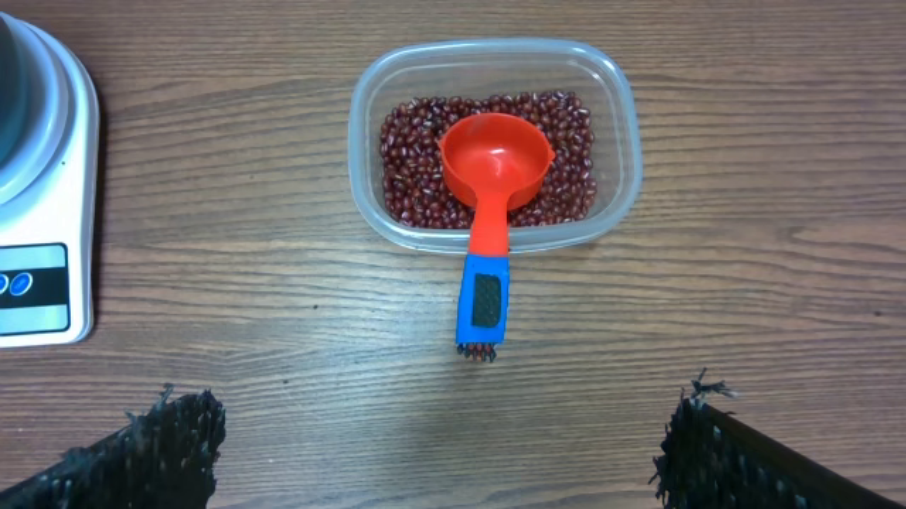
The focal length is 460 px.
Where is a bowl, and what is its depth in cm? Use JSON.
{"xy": [479, 68], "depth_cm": 26.9}
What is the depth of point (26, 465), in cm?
28.3
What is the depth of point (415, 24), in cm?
34.1
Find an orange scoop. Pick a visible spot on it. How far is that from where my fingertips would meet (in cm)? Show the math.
Where the fingertips would meet: at (448, 421), depth ~ 9.5 cm
Orange scoop: at (496, 147), depth ~ 29.5 cm
Ahead = object depth - fingertip depth = 29.5 - 9.5 = 20.0 cm
Right of the fingertips ~ 3.0 cm
Down from the fingertips ~ -10.2 cm
Distance = sqrt(ahead**2 + right**2 + down**2) = sqrt(20.0**2 + 3.0**2 + (-10.2)**2) = 22.7 cm
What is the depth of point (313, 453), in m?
0.29
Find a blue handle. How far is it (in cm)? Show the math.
Position in the image: (483, 291)
Opposite edges: (479, 343), (487, 256)
Apparent size = sqrt((487 - 479)**2 + (343 - 256)**2) = 87 px
Actual size ~ 4.3 cm
Depth = focal length * actual size / apparent size = 460 * 4.3 / 87 = 22.7 cm
